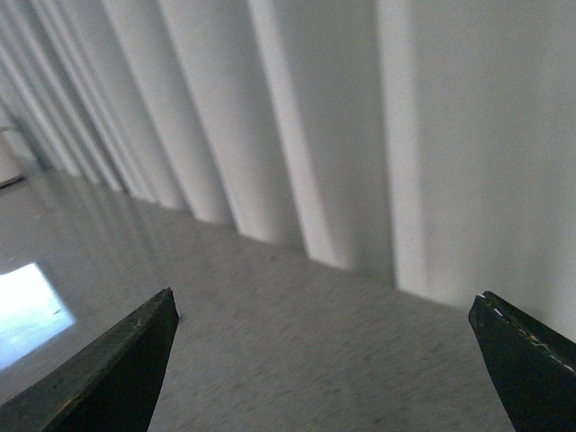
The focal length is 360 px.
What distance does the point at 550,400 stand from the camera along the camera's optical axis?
0.236ft

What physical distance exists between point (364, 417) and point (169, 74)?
0.516 m

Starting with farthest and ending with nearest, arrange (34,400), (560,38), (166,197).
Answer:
(166,197)
(560,38)
(34,400)

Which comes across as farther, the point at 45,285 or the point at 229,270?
the point at 45,285

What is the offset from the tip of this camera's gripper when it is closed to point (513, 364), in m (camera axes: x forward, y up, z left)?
(-0.019, -0.010, -0.044)

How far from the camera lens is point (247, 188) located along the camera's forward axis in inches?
21.85

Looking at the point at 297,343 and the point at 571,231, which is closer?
the point at 571,231

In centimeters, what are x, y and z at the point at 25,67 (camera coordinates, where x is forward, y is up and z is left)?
(92.4, 39.7, 68.3)

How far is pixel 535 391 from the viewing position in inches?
2.96

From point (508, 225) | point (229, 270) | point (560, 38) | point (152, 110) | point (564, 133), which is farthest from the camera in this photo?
point (152, 110)

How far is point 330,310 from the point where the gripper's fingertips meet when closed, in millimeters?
331

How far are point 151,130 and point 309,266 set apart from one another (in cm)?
39.8

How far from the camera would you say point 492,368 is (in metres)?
0.089

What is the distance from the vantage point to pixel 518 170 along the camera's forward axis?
1.030 feet

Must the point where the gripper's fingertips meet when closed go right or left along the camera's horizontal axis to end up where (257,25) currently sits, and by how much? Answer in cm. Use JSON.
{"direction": "left", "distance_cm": 3.8}

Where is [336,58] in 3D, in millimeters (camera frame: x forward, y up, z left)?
(368, 166, -50)

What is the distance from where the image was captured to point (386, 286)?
0.435 metres

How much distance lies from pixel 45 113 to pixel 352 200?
3.348ft

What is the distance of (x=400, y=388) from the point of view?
1.032 feet

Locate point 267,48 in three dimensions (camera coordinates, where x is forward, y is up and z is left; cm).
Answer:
(36.7, 17.7, 2.1)

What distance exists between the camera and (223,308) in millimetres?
467

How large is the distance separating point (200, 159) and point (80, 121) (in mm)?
460

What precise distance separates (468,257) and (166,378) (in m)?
0.343

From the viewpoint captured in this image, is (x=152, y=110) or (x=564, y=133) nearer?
(x=564, y=133)

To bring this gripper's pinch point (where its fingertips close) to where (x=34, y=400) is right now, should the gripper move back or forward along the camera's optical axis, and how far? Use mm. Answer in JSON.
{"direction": "back", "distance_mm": 39}

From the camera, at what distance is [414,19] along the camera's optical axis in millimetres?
257

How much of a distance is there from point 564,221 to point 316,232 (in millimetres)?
269
